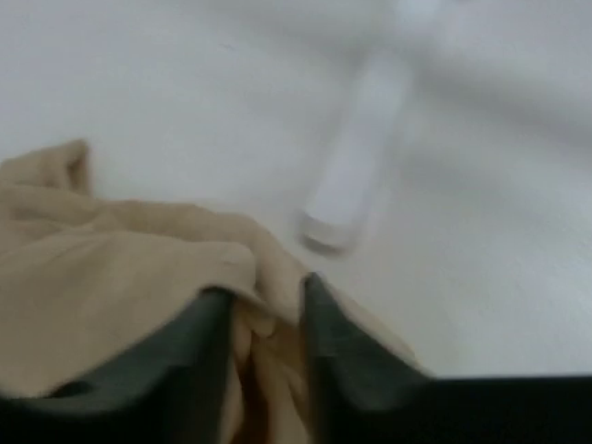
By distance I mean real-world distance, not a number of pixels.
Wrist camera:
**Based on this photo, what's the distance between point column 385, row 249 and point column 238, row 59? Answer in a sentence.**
Point column 385, row 249 and point column 238, row 59 sit about 16.4 centimeters from each other.

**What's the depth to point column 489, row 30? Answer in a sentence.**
Along the camera's viewing axis, point column 489, row 30 is 30.5 centimeters out.

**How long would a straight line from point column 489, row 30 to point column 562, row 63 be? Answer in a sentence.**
The vector from point column 489, row 30 to point column 562, row 63 has a length of 4.4 centimeters.

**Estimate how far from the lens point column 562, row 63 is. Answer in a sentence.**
Measured from the camera, point column 562, row 63 is 28.7 centimeters away.

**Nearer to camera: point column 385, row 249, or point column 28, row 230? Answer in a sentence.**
Point column 385, row 249 and point column 28, row 230 differ in depth, and the closer of them is point column 385, row 249.

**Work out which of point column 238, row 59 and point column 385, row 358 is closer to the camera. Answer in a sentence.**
Between point column 238, row 59 and point column 385, row 358, the lens is nearest to point column 385, row 358.

